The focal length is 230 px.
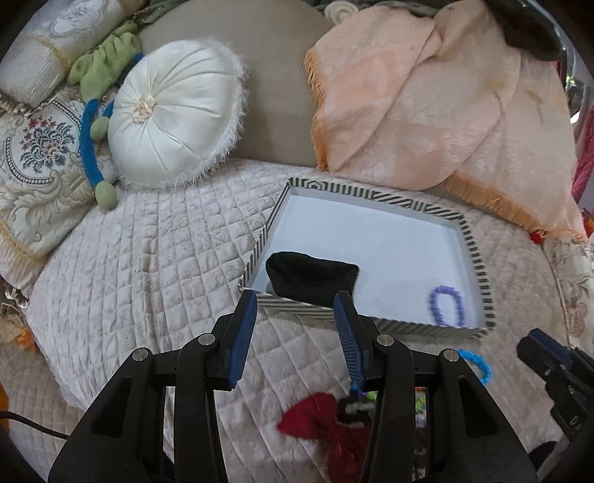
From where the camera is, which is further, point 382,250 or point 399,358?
point 382,250

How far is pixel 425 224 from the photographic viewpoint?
36.2 cm

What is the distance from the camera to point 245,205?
15.78 inches

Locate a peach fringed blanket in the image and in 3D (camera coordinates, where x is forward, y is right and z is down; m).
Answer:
(427, 97), at (0.325, 0.262, -0.287)

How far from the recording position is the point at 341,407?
0.17 meters

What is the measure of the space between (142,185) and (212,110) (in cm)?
23.0

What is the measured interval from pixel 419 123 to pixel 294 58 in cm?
29.4

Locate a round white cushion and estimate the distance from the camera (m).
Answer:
(175,113), 0.353 m

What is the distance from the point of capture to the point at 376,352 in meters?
0.07

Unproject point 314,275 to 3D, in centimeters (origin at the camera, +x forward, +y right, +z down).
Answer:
(24.6, 2.2, 3.4)

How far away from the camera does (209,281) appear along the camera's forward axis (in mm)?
289

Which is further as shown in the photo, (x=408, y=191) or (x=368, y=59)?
(x=408, y=191)

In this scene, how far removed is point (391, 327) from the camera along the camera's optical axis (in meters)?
0.23

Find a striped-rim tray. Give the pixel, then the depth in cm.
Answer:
[371, 195], 37.1 cm

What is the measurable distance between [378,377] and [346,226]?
1.000 feet

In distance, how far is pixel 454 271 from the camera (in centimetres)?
29.5

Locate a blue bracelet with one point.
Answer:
[481, 365]

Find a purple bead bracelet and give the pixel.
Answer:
[447,305]

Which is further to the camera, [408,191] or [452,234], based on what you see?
[408,191]

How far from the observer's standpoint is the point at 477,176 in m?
0.35

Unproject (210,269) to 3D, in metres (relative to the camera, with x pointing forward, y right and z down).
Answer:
(0.302, -0.116, 0.036)

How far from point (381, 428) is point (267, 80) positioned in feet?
1.85
